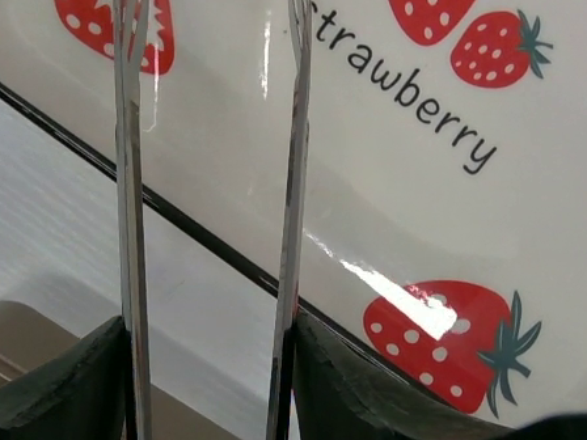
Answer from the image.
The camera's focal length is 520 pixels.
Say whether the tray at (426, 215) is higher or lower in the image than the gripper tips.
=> higher
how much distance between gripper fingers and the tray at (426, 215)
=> 129 mm
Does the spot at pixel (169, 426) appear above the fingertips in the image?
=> no
